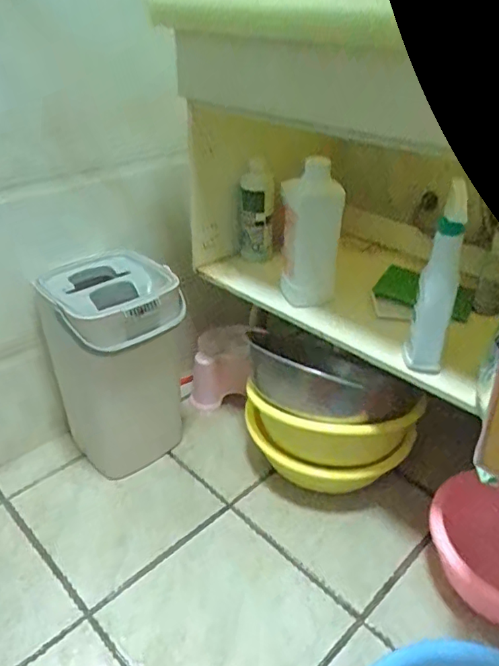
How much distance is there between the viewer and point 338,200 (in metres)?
0.802

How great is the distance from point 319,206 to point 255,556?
582 millimetres

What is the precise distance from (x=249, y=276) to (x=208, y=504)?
0.443m

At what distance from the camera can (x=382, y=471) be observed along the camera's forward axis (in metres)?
0.955

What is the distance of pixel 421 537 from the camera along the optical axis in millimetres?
930

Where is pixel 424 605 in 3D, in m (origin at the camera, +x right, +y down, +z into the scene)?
(0.282, 0.440, 0.849)

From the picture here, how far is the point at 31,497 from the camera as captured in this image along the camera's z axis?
0.976 metres

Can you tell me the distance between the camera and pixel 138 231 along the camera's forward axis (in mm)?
1319

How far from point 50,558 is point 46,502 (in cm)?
11.6

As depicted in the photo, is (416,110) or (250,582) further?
(416,110)

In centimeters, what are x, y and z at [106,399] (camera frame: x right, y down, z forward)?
(-26.8, 12.4, 98.8)

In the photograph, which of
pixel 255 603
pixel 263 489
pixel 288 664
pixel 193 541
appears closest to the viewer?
pixel 288 664

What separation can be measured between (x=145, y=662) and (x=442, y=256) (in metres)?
0.699

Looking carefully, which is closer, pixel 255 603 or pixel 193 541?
pixel 255 603

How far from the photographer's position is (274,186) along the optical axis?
37.82 inches

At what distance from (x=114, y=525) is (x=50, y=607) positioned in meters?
0.160

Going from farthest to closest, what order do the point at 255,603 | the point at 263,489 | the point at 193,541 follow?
the point at 263,489 → the point at 193,541 → the point at 255,603

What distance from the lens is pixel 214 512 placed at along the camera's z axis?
956 mm

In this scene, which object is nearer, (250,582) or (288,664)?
(288,664)

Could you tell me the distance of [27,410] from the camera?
95.2 centimetres

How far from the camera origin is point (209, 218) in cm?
97.0

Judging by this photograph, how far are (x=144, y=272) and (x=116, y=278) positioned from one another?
2.20 inches

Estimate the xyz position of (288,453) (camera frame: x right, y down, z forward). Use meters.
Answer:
(0.073, 0.222, 0.973)
